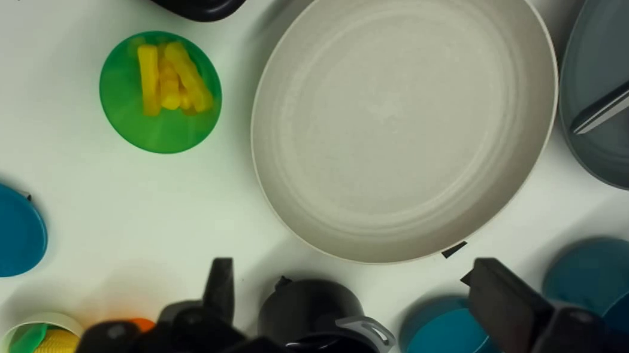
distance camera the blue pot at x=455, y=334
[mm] Around 472 millimetres.
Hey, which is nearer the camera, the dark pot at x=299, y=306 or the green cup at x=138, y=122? The green cup.
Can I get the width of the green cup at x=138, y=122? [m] Around 0.080 metres.
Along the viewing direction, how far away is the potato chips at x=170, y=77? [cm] Around 31.0 centimetres.
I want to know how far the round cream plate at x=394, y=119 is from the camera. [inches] Around 14.9 inches.
